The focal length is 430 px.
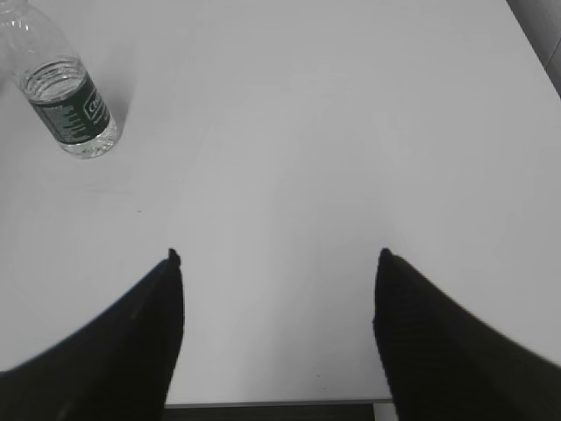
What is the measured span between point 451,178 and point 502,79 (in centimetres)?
17.5

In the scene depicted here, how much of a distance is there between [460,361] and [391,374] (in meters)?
0.041

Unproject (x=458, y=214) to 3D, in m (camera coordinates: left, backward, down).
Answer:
(-0.166, -0.407, 0.019)

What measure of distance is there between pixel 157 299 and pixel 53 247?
0.352 m

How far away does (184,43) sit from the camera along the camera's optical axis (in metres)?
0.579

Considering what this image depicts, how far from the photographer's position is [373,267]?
0.377m

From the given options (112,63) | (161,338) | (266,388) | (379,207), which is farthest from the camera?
(112,63)

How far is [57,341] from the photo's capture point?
13.65 inches

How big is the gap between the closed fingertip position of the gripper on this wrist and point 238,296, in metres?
0.254

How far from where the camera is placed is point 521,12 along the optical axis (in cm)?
68.8

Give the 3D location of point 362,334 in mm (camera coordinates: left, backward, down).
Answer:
(-64, -343, 111)

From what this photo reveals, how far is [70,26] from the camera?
607 mm

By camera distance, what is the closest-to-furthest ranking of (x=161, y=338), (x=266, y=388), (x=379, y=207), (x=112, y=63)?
(x=161, y=338) → (x=266, y=388) → (x=379, y=207) → (x=112, y=63)

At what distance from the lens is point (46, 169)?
454 millimetres

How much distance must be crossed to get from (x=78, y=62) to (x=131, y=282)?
206mm

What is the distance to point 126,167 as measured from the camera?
0.453m

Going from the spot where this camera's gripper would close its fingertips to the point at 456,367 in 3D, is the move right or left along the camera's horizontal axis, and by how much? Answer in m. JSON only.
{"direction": "right", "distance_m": 0.030}

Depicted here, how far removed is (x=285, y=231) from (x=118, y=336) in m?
0.322

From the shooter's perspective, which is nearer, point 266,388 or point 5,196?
point 266,388

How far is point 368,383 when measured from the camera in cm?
32.2

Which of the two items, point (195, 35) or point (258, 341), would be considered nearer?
point (258, 341)

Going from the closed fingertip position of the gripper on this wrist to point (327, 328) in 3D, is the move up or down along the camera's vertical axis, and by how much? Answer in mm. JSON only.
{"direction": "down", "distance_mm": 82}

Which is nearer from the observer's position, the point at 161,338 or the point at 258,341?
the point at 161,338

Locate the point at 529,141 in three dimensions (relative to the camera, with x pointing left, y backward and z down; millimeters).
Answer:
(-260, -457, -56)

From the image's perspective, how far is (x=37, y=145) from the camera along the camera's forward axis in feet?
1.561

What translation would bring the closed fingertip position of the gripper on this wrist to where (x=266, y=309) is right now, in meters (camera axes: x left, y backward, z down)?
(0.012, -0.236, 0.070)
